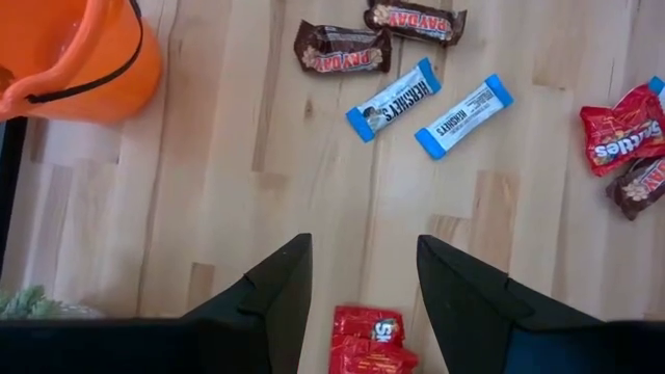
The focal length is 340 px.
the red packet near (372, 323) est. width (cm): 2.6
the dark brown candy bar near (334, 48) grip opening (cm): 4.1
the dark brown candy bar near (334, 48) maximum length (cm): 9.1
